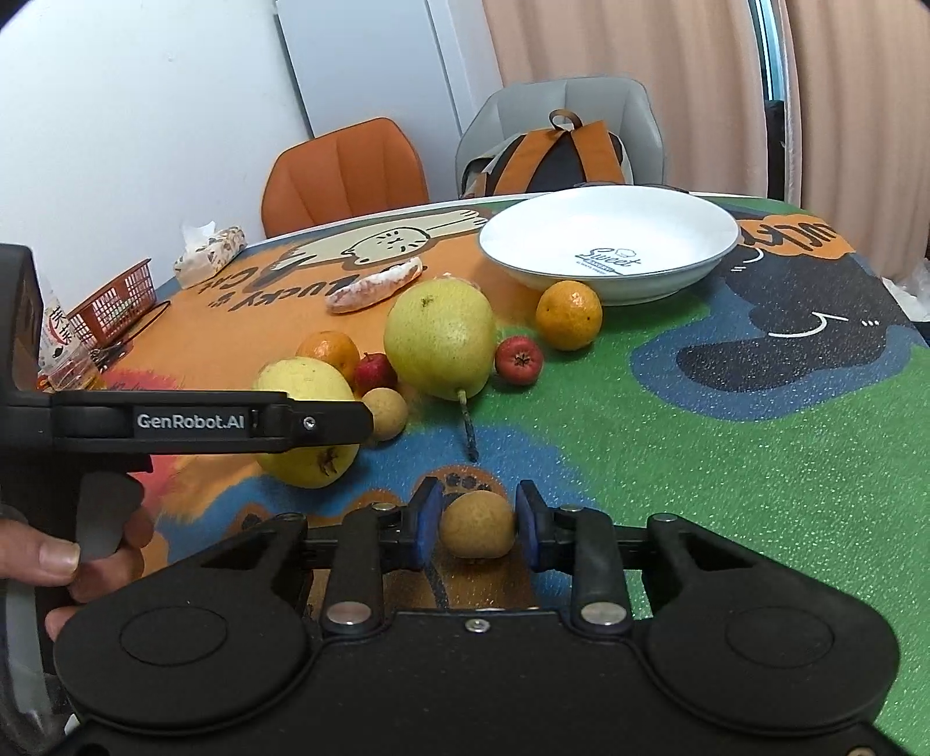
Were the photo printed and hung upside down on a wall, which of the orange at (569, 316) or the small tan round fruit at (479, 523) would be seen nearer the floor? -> The orange.
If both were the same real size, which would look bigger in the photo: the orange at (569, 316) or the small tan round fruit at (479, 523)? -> The small tan round fruit.
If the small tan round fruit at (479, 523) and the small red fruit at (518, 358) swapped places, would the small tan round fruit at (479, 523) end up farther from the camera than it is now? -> Yes.
